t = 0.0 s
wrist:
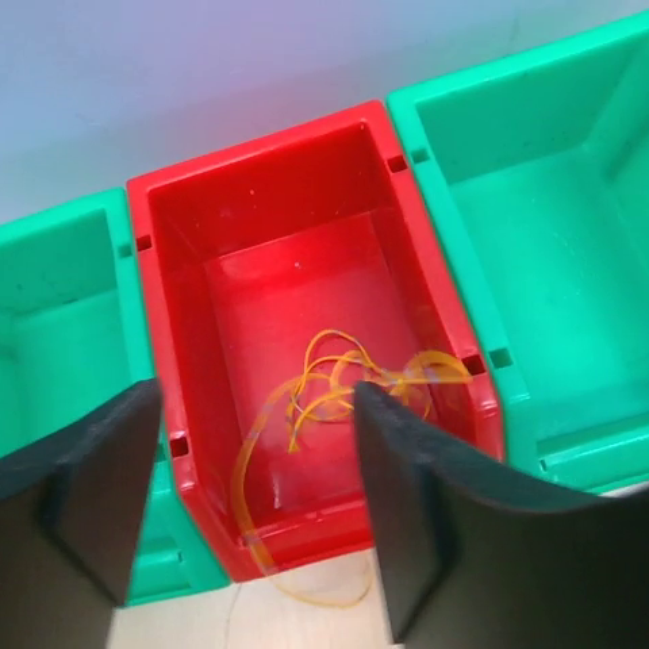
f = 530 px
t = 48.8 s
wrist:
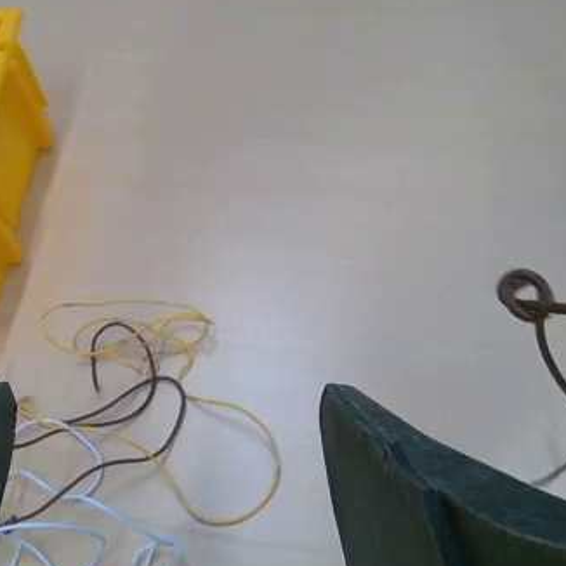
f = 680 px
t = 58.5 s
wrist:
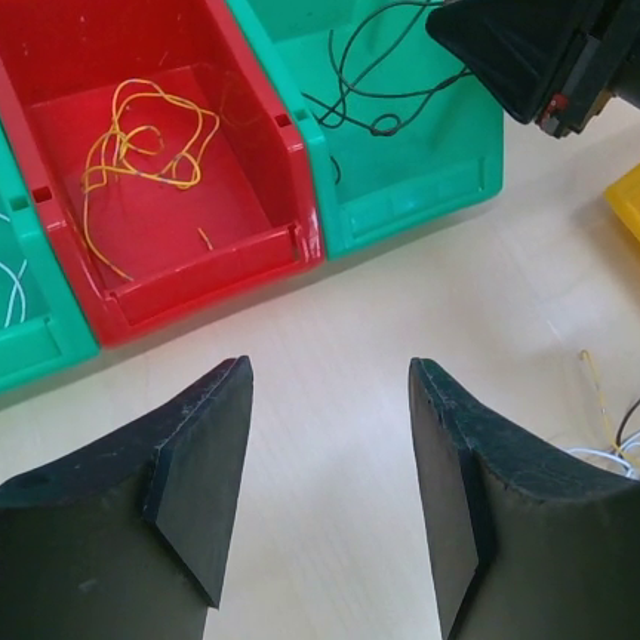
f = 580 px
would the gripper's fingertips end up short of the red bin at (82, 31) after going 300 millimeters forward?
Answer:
No
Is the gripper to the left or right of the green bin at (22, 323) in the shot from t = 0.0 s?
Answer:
Right
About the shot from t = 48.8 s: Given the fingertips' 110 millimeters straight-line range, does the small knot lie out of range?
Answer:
Yes
